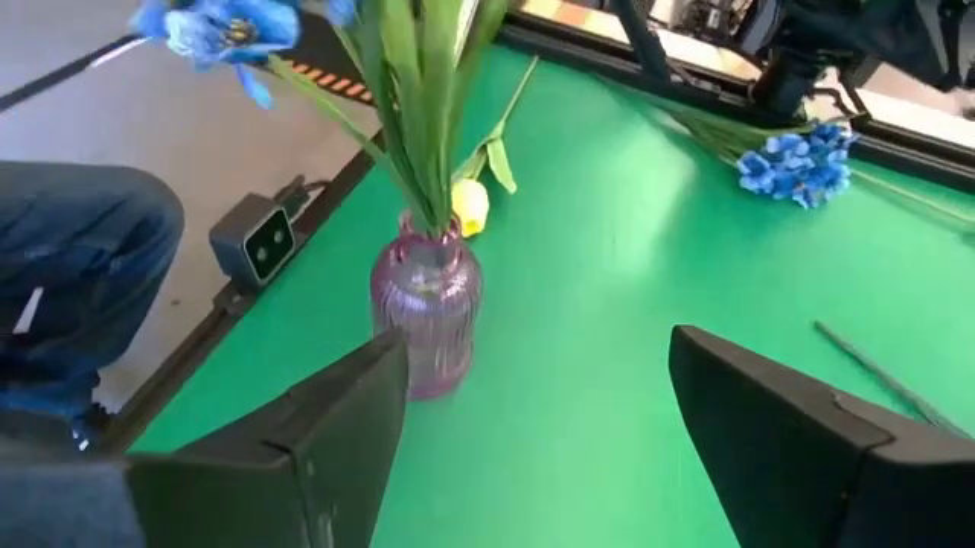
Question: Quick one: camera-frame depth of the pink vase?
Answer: roughly 25 cm

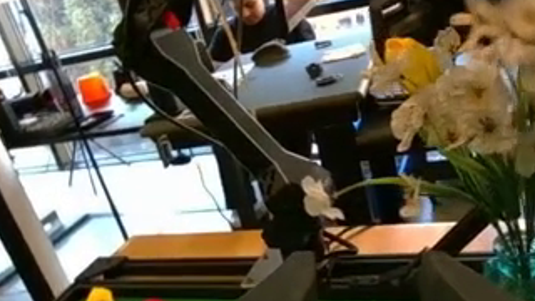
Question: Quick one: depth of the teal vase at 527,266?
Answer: roughly 49 cm

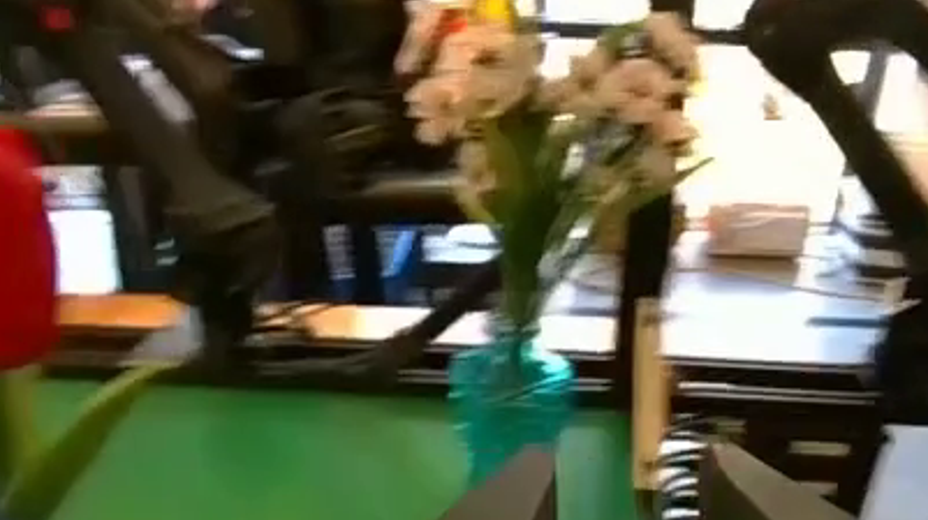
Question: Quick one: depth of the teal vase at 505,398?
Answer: roughly 55 cm

